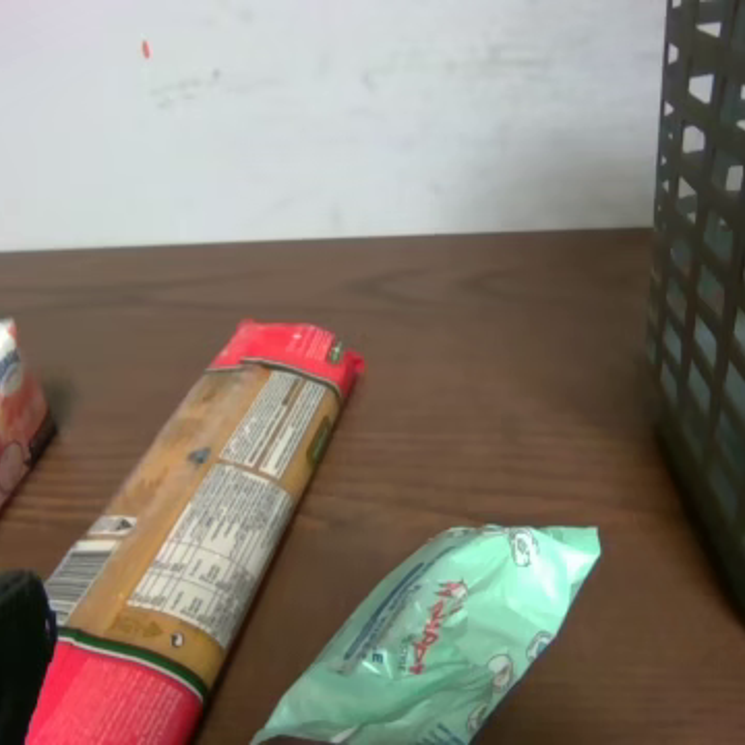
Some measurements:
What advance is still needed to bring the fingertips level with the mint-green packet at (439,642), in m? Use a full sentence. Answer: In the gripper's forward direction, the gap from the tips to the mint-green packet at (439,642) measures 0.09 m.
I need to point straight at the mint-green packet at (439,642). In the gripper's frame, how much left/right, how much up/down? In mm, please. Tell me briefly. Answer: Shift 23 mm right and 105 mm down.
